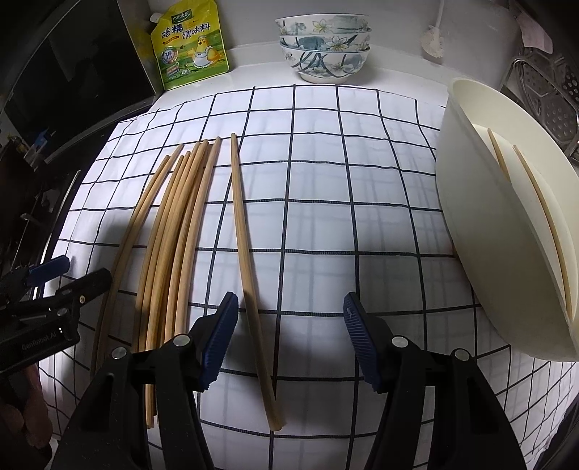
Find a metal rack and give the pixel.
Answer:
(550, 90)

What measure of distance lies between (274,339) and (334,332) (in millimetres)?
36

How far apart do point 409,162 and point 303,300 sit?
6.08 inches

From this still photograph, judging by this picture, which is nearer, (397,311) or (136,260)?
(397,311)

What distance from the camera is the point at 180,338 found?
0.244ft

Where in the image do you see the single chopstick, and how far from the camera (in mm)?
[246,253], 144 mm

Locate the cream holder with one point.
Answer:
(507, 231)

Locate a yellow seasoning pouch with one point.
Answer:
[192,47]

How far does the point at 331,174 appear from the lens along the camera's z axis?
0.168 metres

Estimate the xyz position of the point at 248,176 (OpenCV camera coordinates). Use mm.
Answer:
(-34, -57, 172)

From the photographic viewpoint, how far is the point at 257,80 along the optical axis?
25.8 centimetres

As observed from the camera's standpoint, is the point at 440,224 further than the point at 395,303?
Yes

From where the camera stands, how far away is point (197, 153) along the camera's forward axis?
18.6cm

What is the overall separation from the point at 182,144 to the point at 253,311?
0.607 feet

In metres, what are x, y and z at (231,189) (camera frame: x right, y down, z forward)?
(-0.047, -0.045, 0.169)

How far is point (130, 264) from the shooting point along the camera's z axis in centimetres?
14.8

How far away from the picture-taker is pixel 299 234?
0.149 meters

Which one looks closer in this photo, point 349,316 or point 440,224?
point 349,316

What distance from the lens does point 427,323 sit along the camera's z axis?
0.119 m

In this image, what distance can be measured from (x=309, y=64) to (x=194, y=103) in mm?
148

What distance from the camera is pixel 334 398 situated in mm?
106
